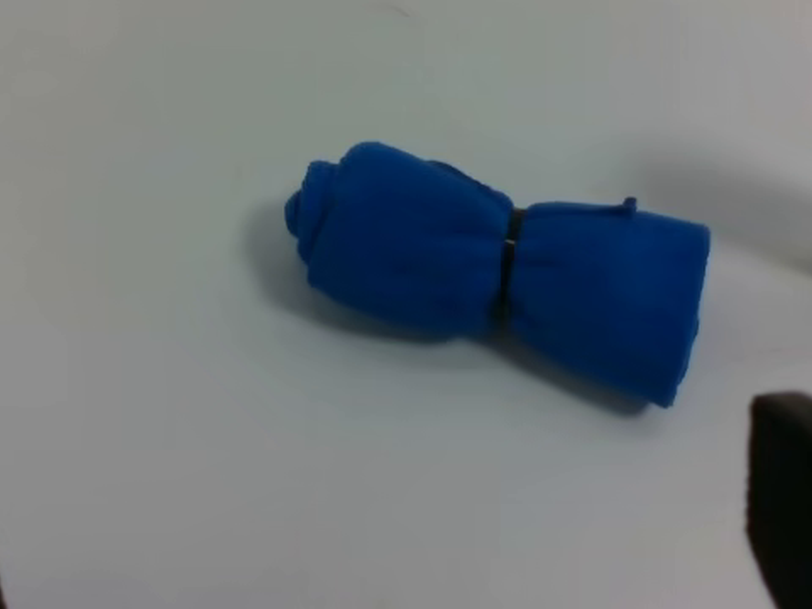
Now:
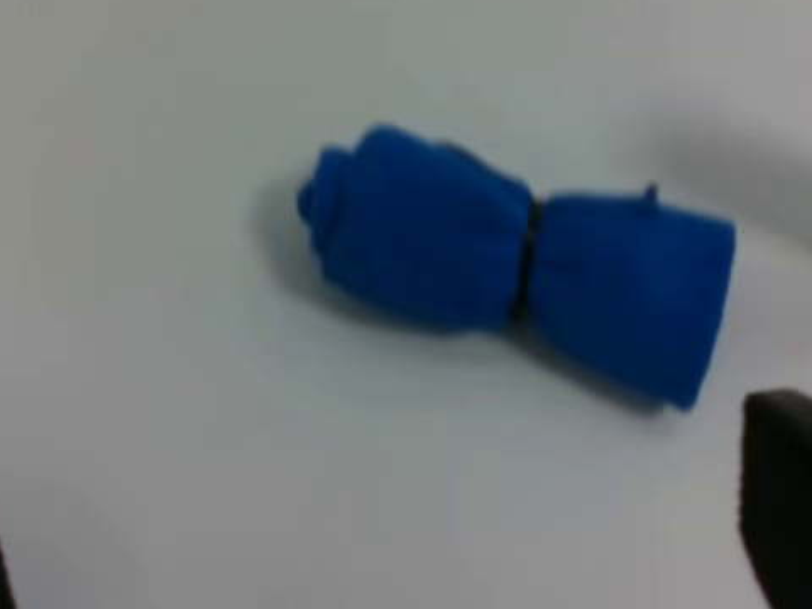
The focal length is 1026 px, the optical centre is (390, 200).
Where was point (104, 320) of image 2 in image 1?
[96, 330]
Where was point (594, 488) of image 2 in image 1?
[578, 483]
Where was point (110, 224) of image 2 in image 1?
[106, 243]
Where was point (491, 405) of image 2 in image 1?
[476, 406]
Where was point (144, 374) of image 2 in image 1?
[134, 380]
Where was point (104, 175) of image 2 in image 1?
[101, 200]
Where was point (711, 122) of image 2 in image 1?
[688, 153]
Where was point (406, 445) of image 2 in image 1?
[392, 445]
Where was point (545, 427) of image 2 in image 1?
[529, 427]
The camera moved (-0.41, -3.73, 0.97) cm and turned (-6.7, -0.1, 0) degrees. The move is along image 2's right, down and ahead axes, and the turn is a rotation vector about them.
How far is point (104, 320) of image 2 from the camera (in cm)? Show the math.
In image 1: (96, 330)
Lens distortion: small
Corrected for the turn = (96, 330) rotated by (6.7, 0.1, 0) degrees = (100, 209)
Disparity in y = 209 − 320 = -111 px
Pixels from centre = 209 − 200 = 9 px
Depth = (focal length × move down − pixels from centre × move ahead) / disparity = (1026 × (-3.73) − 9 × 0.97) / (-111) = (-3826.98 − 8.73) / (-111) = -3835.71 / (-111) = 34.6 cm
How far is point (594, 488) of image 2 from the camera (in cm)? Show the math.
In image 1: (578, 483)
Lens distortion: small
Corrected for the turn = (578, 483) rotated by (6.7, 0.1, 0) degrees = (575, 357)
Disparity in y = 357 − 488 = -131 px
Pixels from centre = 357 − 200 = 157 px
Depth = (focal length × move down − pixels from centre × move ahead) / disparity = (1026 × (-3.73) − 157 × 0.97) / (-131) = (-3826.98 − 152.29) / (-131) = -3979.27 / (-131) = 30.4 cm
